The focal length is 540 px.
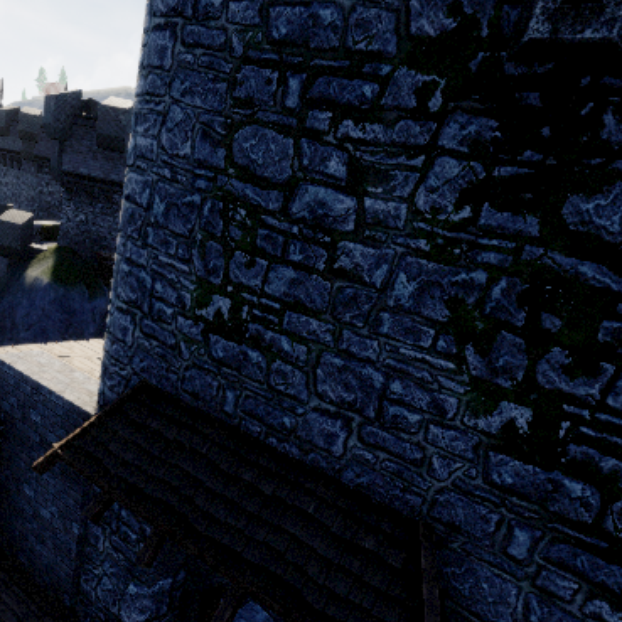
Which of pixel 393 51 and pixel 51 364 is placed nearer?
pixel 393 51

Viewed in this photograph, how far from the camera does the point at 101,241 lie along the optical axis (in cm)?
2610

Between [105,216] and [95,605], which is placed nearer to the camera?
[95,605]

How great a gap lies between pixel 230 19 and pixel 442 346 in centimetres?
438

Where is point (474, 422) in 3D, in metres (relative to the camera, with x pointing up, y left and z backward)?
(-1.07, -1.50, -5.21)

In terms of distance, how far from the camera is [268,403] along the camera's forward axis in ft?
20.9

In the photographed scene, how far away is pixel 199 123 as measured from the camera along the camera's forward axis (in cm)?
679

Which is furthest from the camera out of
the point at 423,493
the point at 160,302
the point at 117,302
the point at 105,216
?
the point at 105,216

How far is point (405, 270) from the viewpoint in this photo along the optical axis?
218 inches

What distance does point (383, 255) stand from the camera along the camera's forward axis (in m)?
5.65

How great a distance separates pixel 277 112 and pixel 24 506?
8.06 m

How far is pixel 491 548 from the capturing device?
5127 mm

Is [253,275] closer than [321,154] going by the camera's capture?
No

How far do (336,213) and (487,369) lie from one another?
2.19 m

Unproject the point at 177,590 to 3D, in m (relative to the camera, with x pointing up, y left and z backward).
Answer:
(-4.61, 2.18, -8.15)

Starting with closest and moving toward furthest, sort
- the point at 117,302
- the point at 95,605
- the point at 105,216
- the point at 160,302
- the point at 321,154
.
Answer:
the point at 321,154 → the point at 160,302 → the point at 117,302 → the point at 95,605 → the point at 105,216

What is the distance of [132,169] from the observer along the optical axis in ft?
24.6

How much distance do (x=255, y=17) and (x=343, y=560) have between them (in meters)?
5.93

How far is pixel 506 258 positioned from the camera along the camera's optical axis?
200 inches

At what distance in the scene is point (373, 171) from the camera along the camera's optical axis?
569cm

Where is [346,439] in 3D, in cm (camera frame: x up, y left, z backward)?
(-142, -37, -587)

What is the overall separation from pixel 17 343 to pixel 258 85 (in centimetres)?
2087

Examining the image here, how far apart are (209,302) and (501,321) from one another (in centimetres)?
341
